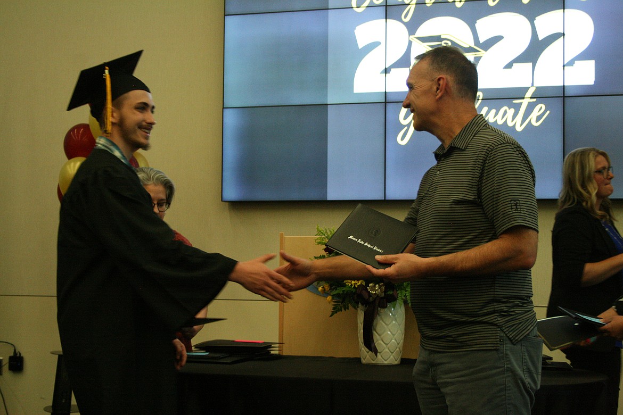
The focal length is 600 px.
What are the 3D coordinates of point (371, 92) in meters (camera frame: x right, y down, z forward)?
(0.40, -0.77, 3.99)

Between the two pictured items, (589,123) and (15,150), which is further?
(15,150)

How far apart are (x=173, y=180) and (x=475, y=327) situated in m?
3.21

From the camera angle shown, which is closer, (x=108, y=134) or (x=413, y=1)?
(x=108, y=134)

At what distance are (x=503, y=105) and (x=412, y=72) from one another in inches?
89.1

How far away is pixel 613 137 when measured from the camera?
146 inches

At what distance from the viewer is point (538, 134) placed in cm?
380

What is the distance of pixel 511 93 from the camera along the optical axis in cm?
384

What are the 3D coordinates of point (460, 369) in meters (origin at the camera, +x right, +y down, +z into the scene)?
(0.37, 0.41, 1.49)

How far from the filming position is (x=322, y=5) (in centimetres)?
409

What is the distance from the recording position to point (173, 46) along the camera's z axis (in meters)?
4.35

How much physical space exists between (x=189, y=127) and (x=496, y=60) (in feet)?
7.07

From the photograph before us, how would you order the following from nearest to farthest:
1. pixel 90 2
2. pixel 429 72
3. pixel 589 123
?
1. pixel 429 72
2. pixel 589 123
3. pixel 90 2

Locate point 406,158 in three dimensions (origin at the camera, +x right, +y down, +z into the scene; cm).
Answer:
(62, -32, 394)

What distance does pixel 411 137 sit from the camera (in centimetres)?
394

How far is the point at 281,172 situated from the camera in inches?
160

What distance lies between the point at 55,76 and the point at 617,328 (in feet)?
13.4

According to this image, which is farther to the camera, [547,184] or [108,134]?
[547,184]

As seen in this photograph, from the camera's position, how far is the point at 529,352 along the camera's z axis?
150 cm

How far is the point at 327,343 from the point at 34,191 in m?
2.99

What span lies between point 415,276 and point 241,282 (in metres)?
0.50

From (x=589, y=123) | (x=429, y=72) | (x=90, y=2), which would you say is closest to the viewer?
(x=429, y=72)

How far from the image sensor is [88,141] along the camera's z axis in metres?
3.71
